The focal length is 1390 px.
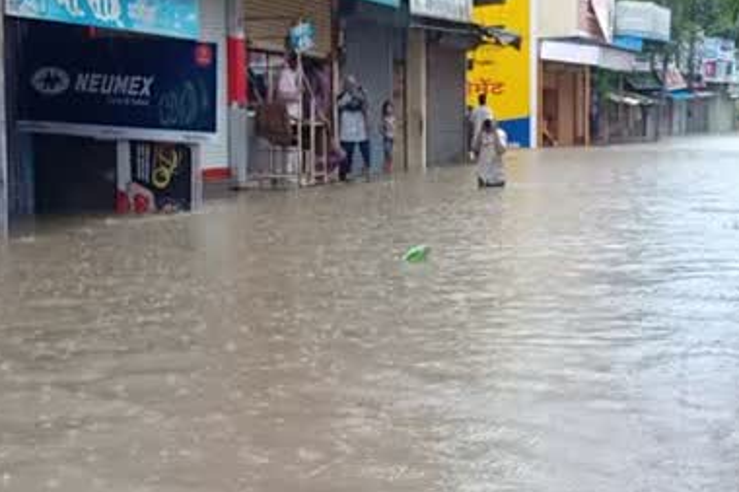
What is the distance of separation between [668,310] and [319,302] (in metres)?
2.37

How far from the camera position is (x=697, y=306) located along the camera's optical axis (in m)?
9.40

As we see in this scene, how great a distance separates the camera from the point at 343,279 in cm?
1094

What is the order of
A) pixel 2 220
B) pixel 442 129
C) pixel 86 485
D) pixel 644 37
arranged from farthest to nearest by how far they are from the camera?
pixel 644 37 > pixel 442 129 > pixel 2 220 > pixel 86 485

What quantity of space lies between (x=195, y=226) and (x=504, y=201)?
5516 millimetres

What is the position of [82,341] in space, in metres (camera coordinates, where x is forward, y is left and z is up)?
(8.10, 1.66, -0.55)

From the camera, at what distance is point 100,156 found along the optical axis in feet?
56.9

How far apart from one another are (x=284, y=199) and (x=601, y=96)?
34.9 m

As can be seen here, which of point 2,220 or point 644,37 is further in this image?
point 644,37

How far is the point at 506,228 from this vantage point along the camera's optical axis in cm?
1524

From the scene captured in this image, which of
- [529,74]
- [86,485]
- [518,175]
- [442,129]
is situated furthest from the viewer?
[529,74]

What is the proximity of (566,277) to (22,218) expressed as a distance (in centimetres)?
788

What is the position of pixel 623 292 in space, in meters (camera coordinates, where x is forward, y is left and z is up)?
(10.04, -1.83, -0.34)

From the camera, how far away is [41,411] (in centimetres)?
631

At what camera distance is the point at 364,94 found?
25697 millimetres

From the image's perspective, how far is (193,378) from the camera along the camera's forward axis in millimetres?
7013

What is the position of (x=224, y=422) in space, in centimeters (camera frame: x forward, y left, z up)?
(607, 63, -77)

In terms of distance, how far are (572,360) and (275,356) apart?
1.61 m

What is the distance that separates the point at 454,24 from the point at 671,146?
57.8ft

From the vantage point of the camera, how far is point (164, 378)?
7.02m

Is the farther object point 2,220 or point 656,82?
point 656,82

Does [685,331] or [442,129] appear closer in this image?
[685,331]

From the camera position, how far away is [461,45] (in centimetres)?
3402
